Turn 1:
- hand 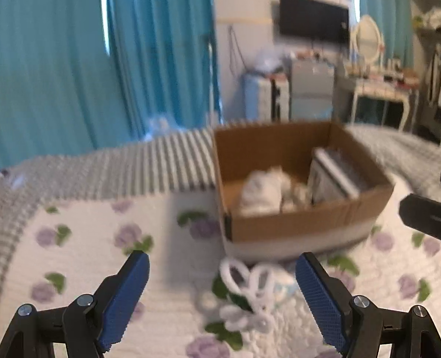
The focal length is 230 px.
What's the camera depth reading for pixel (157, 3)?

153.7 cm.

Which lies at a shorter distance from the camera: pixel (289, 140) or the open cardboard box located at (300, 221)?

The open cardboard box located at (300, 221) is nearer.

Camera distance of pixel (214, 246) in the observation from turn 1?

It's about 30.7 cm away.

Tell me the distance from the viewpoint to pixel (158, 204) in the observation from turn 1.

Depth: 37.1 cm.

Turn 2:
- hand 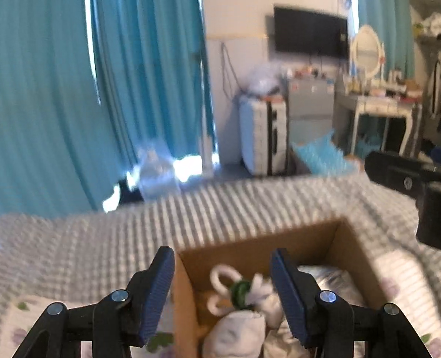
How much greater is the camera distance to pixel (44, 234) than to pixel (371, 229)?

It's 5.7 cm farther away.

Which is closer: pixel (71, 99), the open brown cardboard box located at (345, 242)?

the open brown cardboard box located at (345, 242)

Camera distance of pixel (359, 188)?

48.9 cm or so.

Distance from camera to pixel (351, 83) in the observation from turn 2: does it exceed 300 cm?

No.

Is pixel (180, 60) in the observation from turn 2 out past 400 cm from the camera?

No.

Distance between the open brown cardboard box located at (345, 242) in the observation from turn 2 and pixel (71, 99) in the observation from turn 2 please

160.3 cm or so.

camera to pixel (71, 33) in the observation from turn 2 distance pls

That's 112.2 cm.

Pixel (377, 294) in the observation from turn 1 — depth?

That's 21.4 cm.

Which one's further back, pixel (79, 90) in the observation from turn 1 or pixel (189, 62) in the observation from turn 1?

It's pixel (189, 62) in the observation from turn 1.

